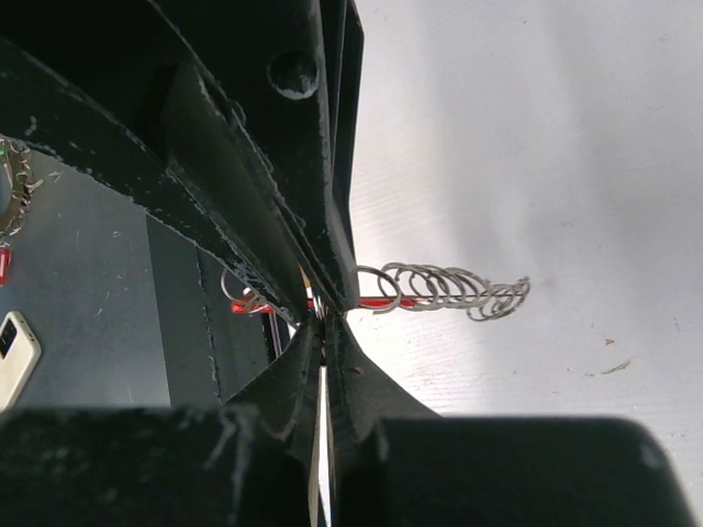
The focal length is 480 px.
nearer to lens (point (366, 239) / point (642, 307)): point (642, 307)
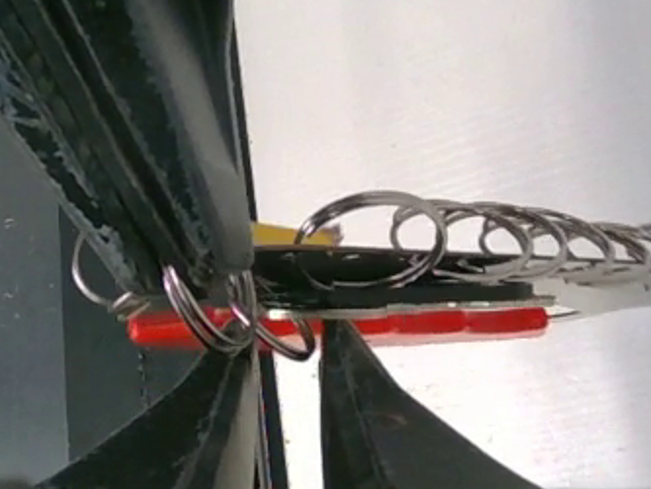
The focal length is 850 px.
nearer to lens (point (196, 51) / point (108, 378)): point (196, 51)
